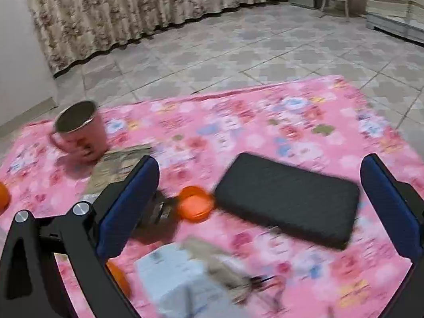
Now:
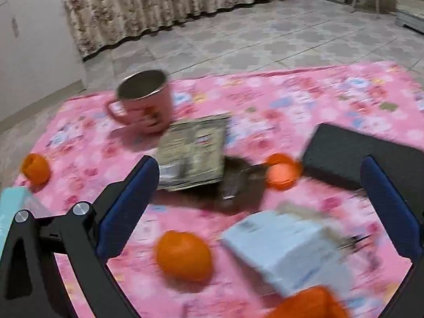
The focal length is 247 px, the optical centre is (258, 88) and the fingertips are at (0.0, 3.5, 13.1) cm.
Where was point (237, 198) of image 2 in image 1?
[152, 228]
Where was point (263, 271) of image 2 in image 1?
[153, 302]
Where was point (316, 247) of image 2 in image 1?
[202, 287]
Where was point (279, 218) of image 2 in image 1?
[178, 253]
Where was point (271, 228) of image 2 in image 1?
[170, 262]
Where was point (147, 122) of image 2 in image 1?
[81, 152]
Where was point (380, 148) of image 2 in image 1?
[302, 180]
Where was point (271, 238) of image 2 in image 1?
[166, 272]
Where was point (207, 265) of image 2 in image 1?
[126, 288]
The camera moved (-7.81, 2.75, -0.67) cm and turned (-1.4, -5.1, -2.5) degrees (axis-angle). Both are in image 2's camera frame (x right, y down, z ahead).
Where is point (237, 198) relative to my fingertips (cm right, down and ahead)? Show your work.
Same point in image 1: (152, 228)
Lens distortion: too large to triangulate
Depth by eye ≈ 23.1 cm
Right of the camera ≈ -2.1 cm
Down from the camera ≈ 11.0 cm
From the fingertips = (right, down, depth) − fingertips = (-2.1, 11.0, 23.1) − (0.0, 3.5, 13.1) = (-2.1, 7.5, 10.0) cm
Would the fingertips close on that exact spot? no
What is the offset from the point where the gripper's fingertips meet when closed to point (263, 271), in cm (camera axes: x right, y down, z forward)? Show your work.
Same point in image 1: (153, 302)
Lens distortion: too large to triangulate
Depth by eye ≈ 13.6 cm
Right of the camera ≈ 0.3 cm
Down from the camera ≈ 12.6 cm
From the fingertips = (right, down, depth) − fingertips = (0.3, 12.6, 13.6) − (0.0, 3.5, 13.1) = (0.3, 9.1, 0.5) cm
Would the fingertips close on that exact spot? no
